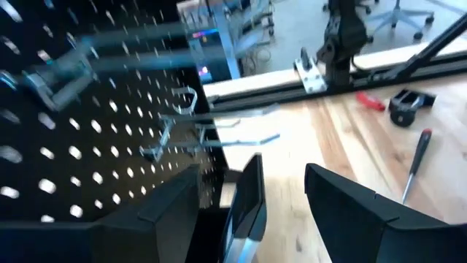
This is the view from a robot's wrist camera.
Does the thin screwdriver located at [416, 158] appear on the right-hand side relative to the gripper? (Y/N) Y
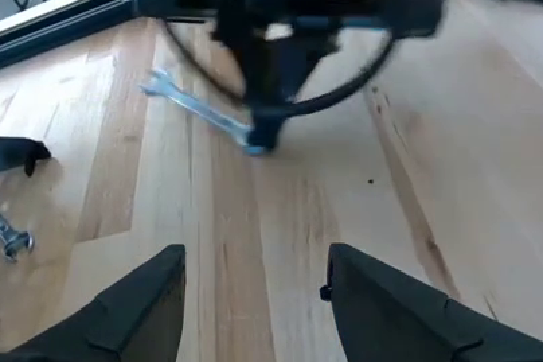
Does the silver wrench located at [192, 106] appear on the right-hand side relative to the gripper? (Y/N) N
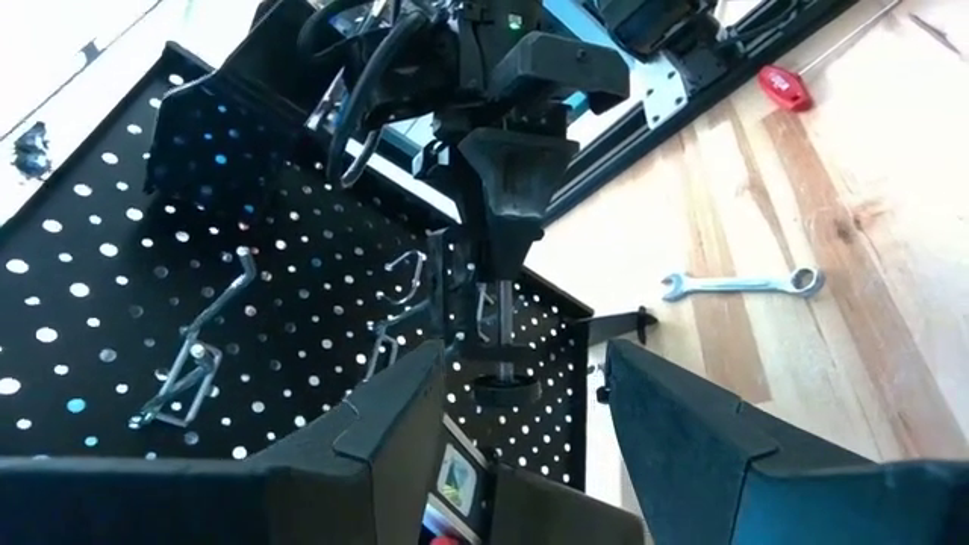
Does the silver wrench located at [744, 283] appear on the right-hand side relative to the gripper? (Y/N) Y
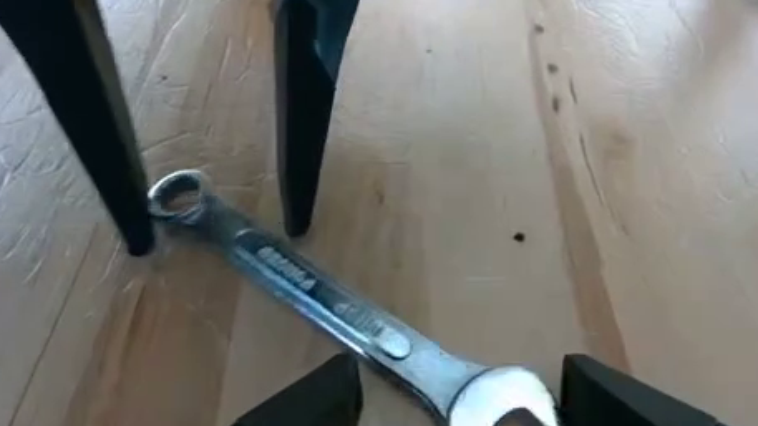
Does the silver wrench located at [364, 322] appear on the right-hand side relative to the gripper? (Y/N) N
